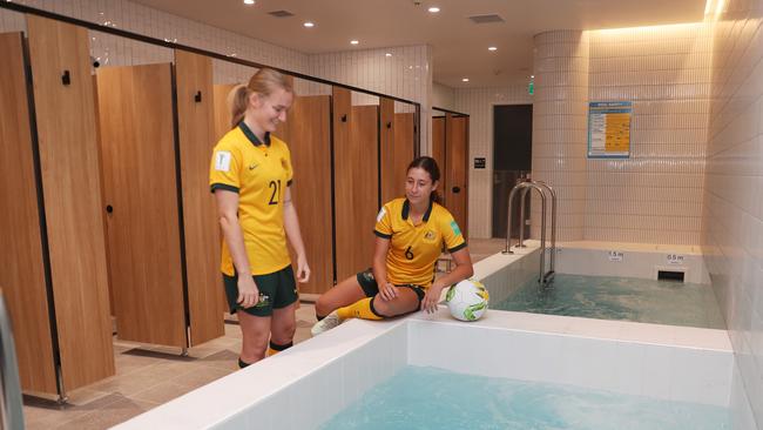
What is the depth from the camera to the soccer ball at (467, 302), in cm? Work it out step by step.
Edges: (445, 300), (489, 300)
Real size across the view: about 20.3 cm
Size in the image = 489 - 445 = 44 px
Focal length: about 570 px
Distance from the camera = focal length * real size / size in the image = 570 * 20.3 / 44 = 263.0 cm
